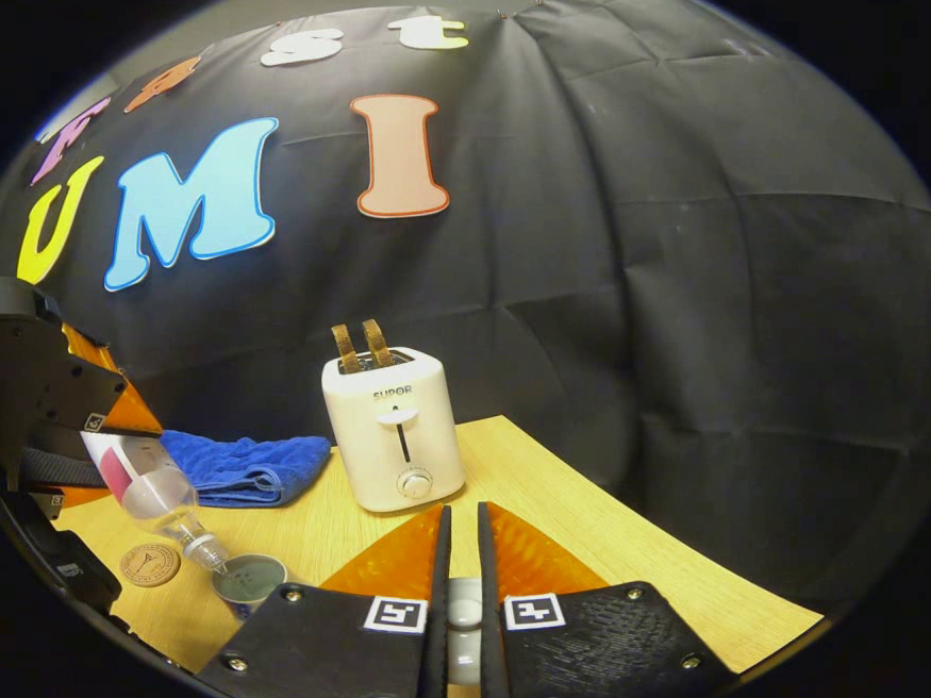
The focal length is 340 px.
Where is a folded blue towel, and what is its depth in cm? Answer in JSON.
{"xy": [246, 468], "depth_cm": 37.9}
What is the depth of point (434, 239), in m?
0.553
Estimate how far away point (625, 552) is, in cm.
21.0
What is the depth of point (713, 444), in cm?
37.5
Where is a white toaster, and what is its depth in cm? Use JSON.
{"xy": [395, 438], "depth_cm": 31.4}
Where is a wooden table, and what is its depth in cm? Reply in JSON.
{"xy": [586, 545], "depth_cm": 23.3}
